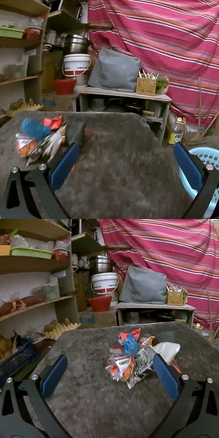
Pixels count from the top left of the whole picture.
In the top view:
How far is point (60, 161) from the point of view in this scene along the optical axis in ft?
0.262

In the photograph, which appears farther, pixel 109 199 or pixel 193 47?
pixel 193 47

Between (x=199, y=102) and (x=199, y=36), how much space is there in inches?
32.82

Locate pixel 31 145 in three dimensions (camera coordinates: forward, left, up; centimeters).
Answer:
(26.7, 23.2, -10.2)

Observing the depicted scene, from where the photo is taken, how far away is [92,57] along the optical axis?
3.950 ft

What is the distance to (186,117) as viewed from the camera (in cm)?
118.9

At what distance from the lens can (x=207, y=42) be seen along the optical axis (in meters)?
0.825

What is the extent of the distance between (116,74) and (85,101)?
36.9cm

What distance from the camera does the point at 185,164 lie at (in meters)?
0.071

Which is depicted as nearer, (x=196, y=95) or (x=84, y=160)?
(x=84, y=160)

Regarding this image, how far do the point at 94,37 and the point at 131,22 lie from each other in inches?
17.81

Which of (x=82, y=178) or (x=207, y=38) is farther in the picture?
(x=207, y=38)

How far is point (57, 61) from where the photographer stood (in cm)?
109.0

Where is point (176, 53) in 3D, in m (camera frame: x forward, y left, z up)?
(1.001, -0.713, 0.627)

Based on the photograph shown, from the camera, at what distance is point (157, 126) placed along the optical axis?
99.4 centimetres

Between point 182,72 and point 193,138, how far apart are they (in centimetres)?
79.1

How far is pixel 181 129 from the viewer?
40.09 inches
